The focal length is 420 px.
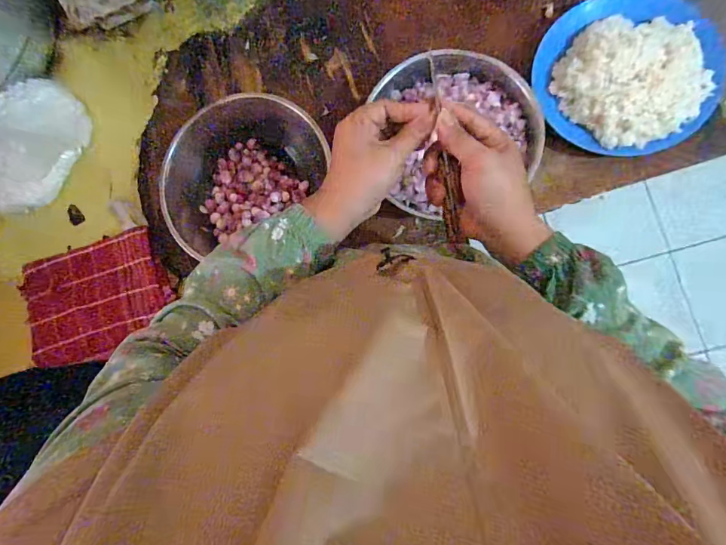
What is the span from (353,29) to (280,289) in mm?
483

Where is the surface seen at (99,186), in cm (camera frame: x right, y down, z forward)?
(-43.6, -14.3, 64.7)

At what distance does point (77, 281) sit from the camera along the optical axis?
620 mm

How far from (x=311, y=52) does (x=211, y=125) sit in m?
0.207

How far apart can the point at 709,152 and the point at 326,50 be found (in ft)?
1.732

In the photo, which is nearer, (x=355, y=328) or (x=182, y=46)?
(x=355, y=328)

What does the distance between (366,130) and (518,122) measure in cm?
27.7

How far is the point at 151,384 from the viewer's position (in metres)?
0.291

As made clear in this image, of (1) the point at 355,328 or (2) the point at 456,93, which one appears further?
(2) the point at 456,93

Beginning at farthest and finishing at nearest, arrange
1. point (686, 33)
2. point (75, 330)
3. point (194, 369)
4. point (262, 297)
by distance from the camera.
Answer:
point (75, 330)
point (686, 33)
point (262, 297)
point (194, 369)

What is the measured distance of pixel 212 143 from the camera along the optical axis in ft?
1.910

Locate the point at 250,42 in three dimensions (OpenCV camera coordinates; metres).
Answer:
(-0.183, -0.372, 0.651)

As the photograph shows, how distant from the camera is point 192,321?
0.342 meters

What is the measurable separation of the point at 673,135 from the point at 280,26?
1.852 feet

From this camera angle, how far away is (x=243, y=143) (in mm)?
595

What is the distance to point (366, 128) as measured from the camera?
1.221ft

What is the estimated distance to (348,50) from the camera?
2.100ft

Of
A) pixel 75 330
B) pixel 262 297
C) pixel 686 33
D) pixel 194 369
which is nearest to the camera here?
pixel 194 369

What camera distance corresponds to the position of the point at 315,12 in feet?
2.123

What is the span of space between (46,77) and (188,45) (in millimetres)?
246

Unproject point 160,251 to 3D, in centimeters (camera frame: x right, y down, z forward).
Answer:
(-31.7, -3.3, 62.8)

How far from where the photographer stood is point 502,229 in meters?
0.371

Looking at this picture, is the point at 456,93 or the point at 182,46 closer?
the point at 456,93
